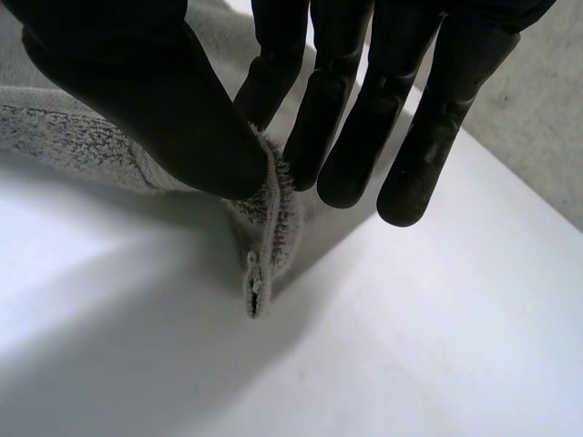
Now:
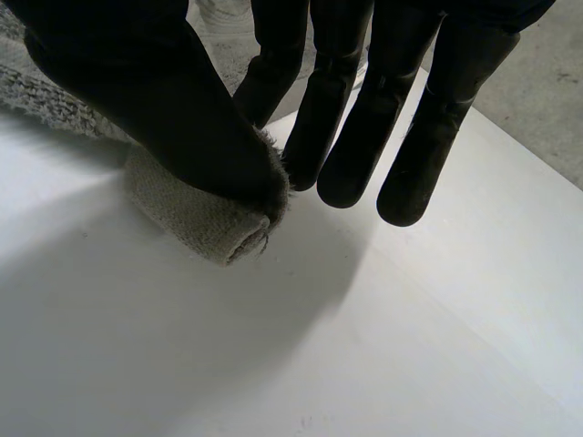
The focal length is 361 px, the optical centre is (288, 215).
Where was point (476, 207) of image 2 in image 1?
[519, 325]
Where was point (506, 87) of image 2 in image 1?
[567, 172]
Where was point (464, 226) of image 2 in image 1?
[504, 350]
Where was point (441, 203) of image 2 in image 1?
[483, 324]
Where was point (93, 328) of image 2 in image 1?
out of view
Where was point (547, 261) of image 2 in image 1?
out of view
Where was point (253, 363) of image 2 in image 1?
out of view
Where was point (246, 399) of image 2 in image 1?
out of view
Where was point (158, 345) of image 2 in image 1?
out of view
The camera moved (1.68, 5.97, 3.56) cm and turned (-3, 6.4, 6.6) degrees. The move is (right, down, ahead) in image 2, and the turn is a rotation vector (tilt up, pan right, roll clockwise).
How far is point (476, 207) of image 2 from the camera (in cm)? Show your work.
Same point in image 1: (519, 325)
Lens distortion: small
Without the rotation = (519, 325) rotated by (3, -6.4, -6.6) degrees = (472, 276)
Disparity in y = 276 - 207 = 69 px
Pixels from centre = 276 - 215 = 61 px
Depth = (focal length * move down - pixels from centre * move ahead) / disparity = (361 * 5.97 - 61 * 3.56) / 69 = (2155.17 - 217.16) / 69 = 1938.01 / 69 = 28.1 cm
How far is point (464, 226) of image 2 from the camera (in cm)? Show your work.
Same point in image 1: (504, 350)
Lens distortion: small
Without the rotation = (504, 350) rotated by (3, -6.4, -6.6) degrees = (461, 300)
Disparity in y = 300 - 226 = 74 px
Pixels from centre = 300 - 215 = 85 px
Depth = (focal length * move down - pixels from centre * move ahead) / disparity = (361 * 5.97 - 85 * 3.56) / 74 = (2155.17 - 302.6) / 74 = 1852.57 / 74 = 25.0 cm
